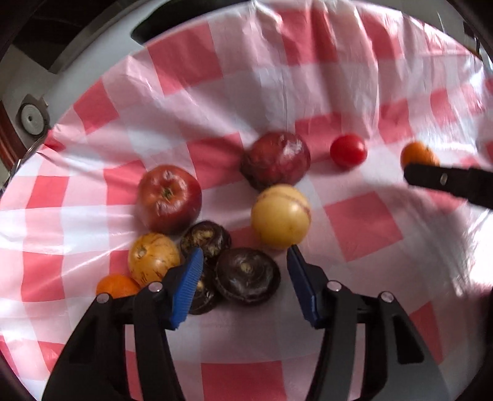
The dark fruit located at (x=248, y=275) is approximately 41 mm in width.
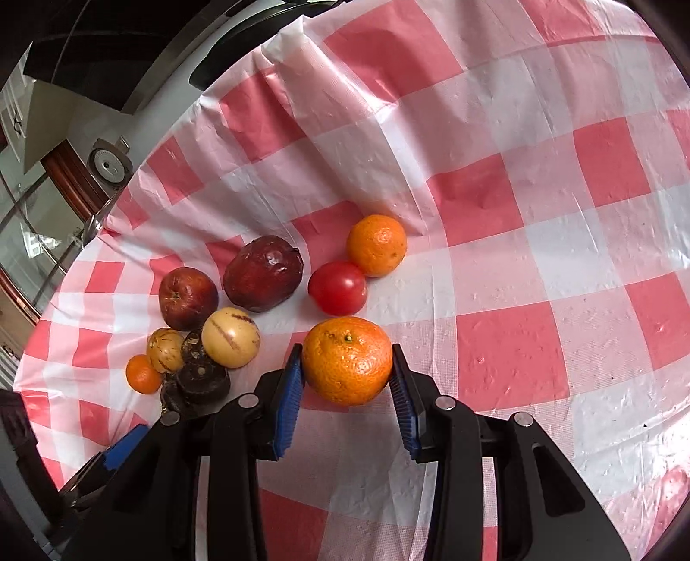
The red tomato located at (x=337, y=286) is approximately 34 mm in width.
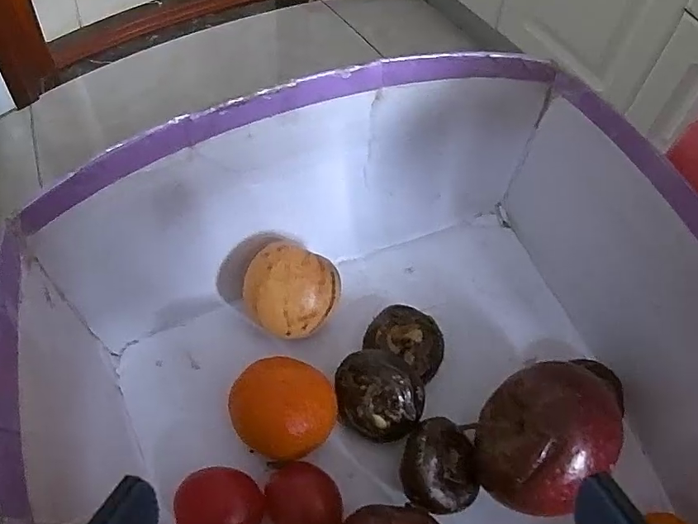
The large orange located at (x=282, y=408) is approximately 44 mm in width.
